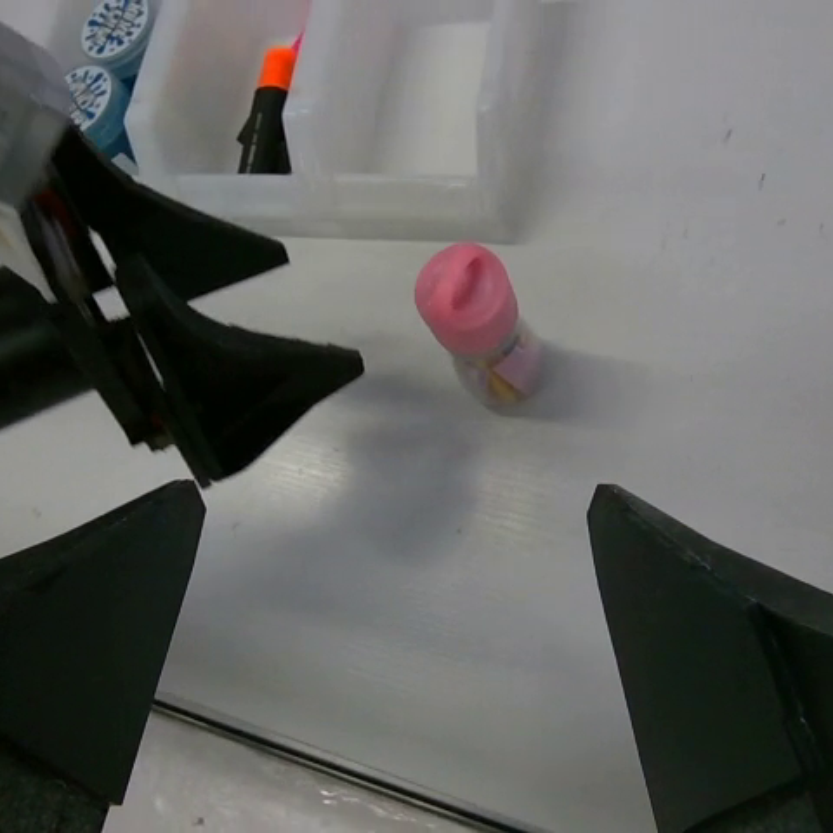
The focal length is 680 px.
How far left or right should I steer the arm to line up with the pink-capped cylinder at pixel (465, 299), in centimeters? 2.5 cm right
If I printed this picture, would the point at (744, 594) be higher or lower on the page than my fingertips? lower
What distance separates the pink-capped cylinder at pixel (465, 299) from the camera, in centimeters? roughly 28.4 cm
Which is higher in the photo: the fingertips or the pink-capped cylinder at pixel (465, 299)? the pink-capped cylinder at pixel (465, 299)
